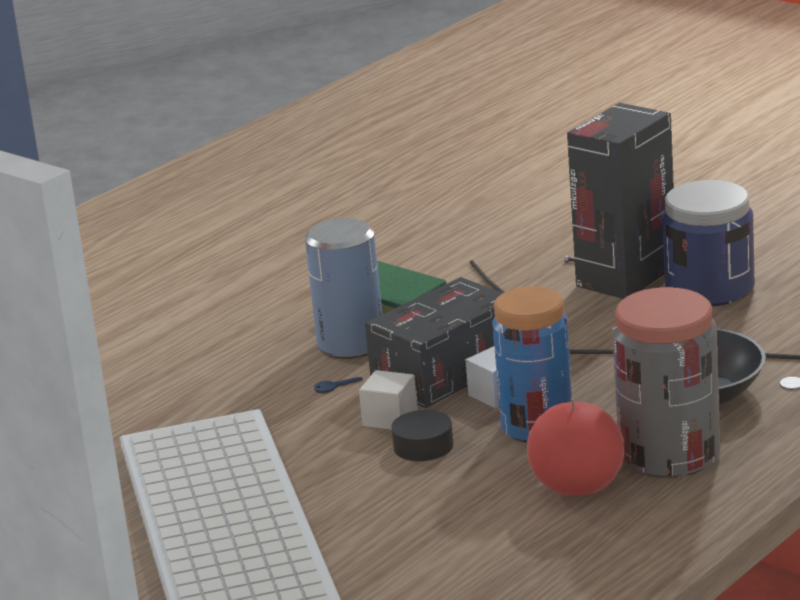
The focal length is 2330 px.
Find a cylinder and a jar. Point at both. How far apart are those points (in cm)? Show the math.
Cylinder: at (422, 435), depth ≈ 204.0 cm
Jar: at (667, 382), depth ≈ 193.4 cm
Offset across the image ≈ 20.8 cm
Depth offset = 204.0 - 193.4 = 10.6 cm
Total distance = √(offset across the image² + depth offset²) = √(20.8² + 10.6²) = 23.3 cm
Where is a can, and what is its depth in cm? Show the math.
Pixel: (343, 285)
Edge pixels: (337, 218), (351, 358)
Size in the image = √((351 - 337)² + (358 - 218)²) = 141 px
True size ≈ 13.4 cm
Distance from the camera = focal length × true size / size in the image = 2330 × 13.4 / 141 = 221.4 cm
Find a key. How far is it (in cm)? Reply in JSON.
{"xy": [331, 385], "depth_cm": 218.0}
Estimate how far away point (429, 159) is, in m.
2.663
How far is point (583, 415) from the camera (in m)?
1.941
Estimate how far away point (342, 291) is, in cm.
219.7
